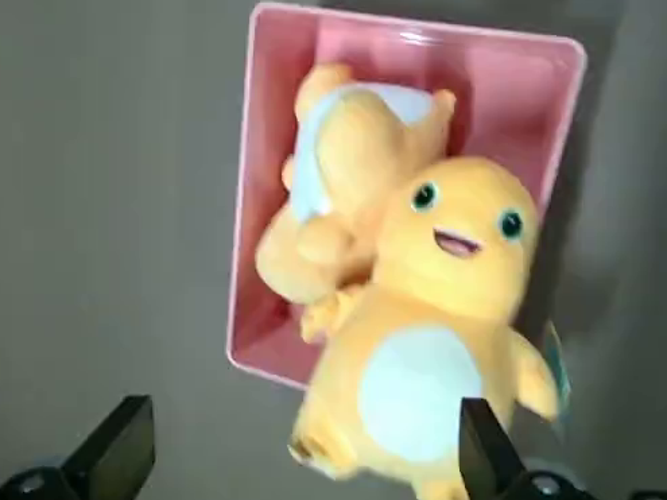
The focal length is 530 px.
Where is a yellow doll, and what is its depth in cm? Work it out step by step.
Position in the image: (421, 340)
Edge pixels: (341, 478), (537, 224)
Size in the image = sqrt((537 - 341)^2 + (478 - 224)^2) = 321 px
Physical size ≈ 22.3 cm
Distance from the camera = focal length * physical size / size in the image = 530 * 22.3 / 321 = 36.8 cm
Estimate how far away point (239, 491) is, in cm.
68.1
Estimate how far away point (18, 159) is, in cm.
64.7
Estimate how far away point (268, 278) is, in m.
0.458
